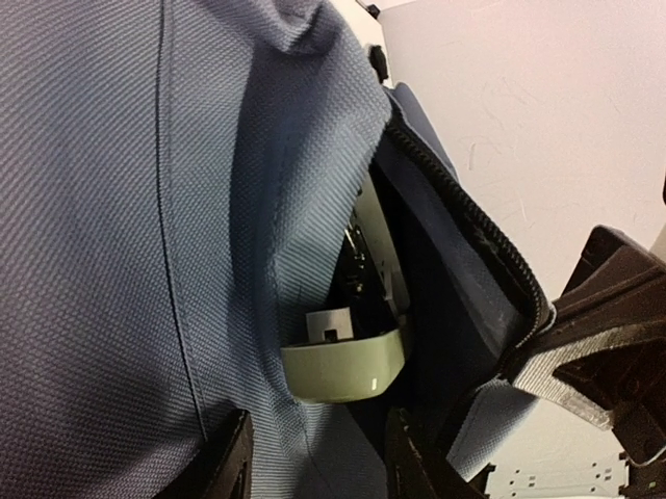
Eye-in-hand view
[request] does the spot at (366, 383) exceed 0.04 m in distance from the camera
[reply] Yes.
[request] does the spot at (342, 391) exceed 0.18 m in distance from the camera
[reply] No.
[request] does the spot at (616, 291) exceed 0.2 m in distance from the camera
[reply] No.
[request] does the spot at (342, 374) exceed 0.2 m in distance from the camera
[reply] No.
[request] does the spot at (533, 376) exceed 0.2 m in distance from the camera
[reply] No.
[request] does the spot at (469, 16) exceed 0.21 m in distance from the camera
[reply] Yes.
[request] camera to the spot at (501, 391) distance pls
Give it in m. Round it.
[reply] Around 0.10 m.
